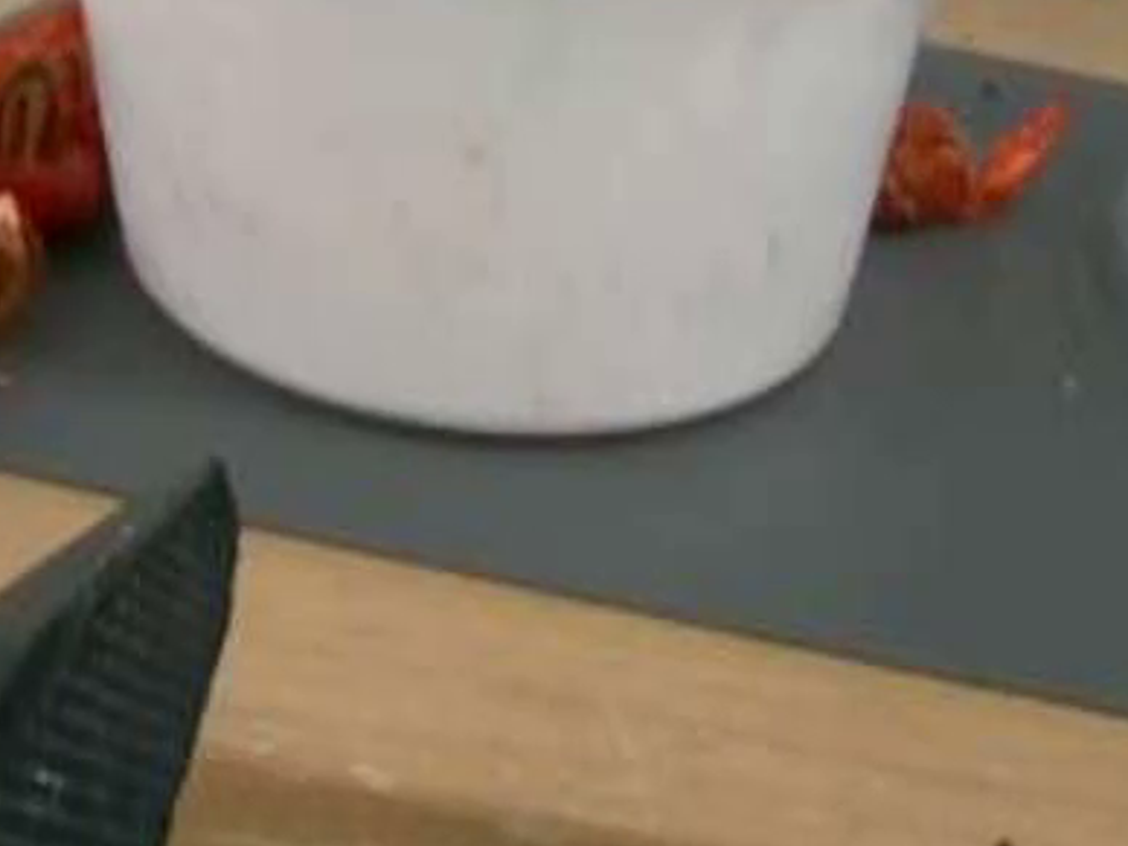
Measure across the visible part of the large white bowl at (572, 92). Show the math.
Physical span ≈ 17.3 cm
Endpoints: (87, 5), (882, 148)
Span in the image = sqrt((882 - 87)^2 + (148 - 5)^2) = 808 px
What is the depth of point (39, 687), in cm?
8.7
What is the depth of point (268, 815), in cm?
22.4
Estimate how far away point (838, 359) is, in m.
0.357
